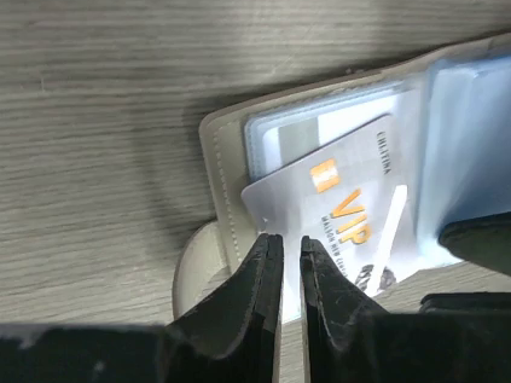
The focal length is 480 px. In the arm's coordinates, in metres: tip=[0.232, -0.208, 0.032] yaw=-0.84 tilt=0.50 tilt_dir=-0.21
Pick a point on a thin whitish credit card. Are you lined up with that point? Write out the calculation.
Thin whitish credit card: at (332, 196)
Going straight down, the gripper lands at: (277, 225)
Offset right in the picture ~ 0.019 m
Offset up in the picture ~ 0.007 m
Picture right, in the arm's axes = (cos(yaw), sin(yaw)) = (cos(-0.84), sin(-0.84)) = (0.667, -0.745)
Picture up, in the arm's axes = (-sin(yaw), cos(yaw)) = (0.745, 0.667)
Move = offset right * picture right + offset up * picture up = 0.019 * (0.667, -0.745) + 0.007 * (0.745, 0.667) = (0.018, -0.009) m
New position = tip + move = (0.232, -0.208) + (0.018, -0.009) = (0.250, -0.217) m
Length of the move = sqrt(0.018**2 + (-0.009)**2) = 0.02012 m
Lined up (within 0.02 m)? 0.02012 >= 0.02, so no
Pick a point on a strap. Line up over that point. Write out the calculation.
Strap: at (201, 260)
Going straight down, the gripper lands at: (277, 225)
Offset right in the picture ~ -0.026 m
Offset up in the picture ~ -0.011 m
Picture right, in the arm's axes = (cos(yaw), sin(yaw)) = (cos(-0.84), sin(-0.84)) = (0.667, -0.745)
Picture up, in the arm's axes = (-sin(yaw), cos(yaw)) = (0.745, 0.667)
Move = offset right * picture right + offset up * picture up = -0.026 * (0.667, -0.745) + (-0.011) * (0.745, 0.667) = (-0.026, 0.012) m
New position = tip + move = (0.232, -0.208) + (-0.026, 0.012) = (0.206, -0.196) m
Length of the move = sqrt((-0.026)**2 + 0.012**2) = 0.029 m
Lined up before the move (within 0.02 m)? 0.029 >= 0.02, so no
